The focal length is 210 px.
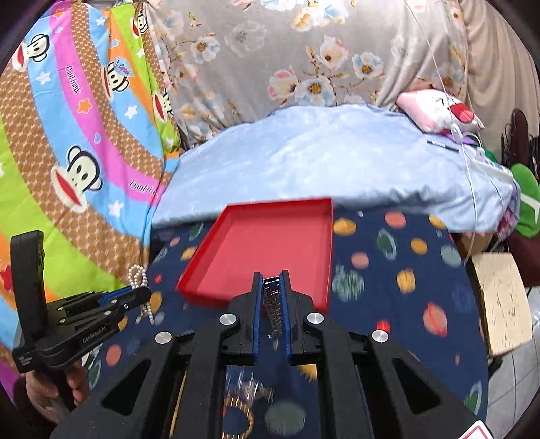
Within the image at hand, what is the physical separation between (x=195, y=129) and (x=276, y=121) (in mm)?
509

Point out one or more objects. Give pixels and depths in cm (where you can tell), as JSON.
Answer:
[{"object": "cardboard box", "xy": [503, 304]}, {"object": "silver link band", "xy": [272, 304]}, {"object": "pale blue quilt", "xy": [321, 162], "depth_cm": 57.0}, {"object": "empty red tray", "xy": [270, 243], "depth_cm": 41.5}, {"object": "gold bangle", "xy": [239, 415]}]

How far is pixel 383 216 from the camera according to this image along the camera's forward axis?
396 millimetres

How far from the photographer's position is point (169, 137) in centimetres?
92.7

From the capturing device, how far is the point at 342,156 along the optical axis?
57.4cm

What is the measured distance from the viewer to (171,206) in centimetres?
57.6

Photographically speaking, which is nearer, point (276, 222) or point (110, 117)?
point (276, 222)

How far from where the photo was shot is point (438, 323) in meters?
0.200

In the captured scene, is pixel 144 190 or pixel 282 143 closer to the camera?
pixel 144 190

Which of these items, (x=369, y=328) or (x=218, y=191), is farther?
(x=218, y=191)

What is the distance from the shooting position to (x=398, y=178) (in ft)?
1.416

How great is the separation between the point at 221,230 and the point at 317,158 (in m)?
0.358

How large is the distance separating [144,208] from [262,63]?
894 mm

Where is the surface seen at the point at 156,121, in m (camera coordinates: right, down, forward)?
(-0.581, -0.534, 0.845)

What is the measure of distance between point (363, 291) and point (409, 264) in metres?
0.100

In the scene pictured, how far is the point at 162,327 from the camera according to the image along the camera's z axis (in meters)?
0.308

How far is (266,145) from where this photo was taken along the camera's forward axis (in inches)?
31.06

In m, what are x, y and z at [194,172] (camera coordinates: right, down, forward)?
(-0.296, -0.213, 0.751)
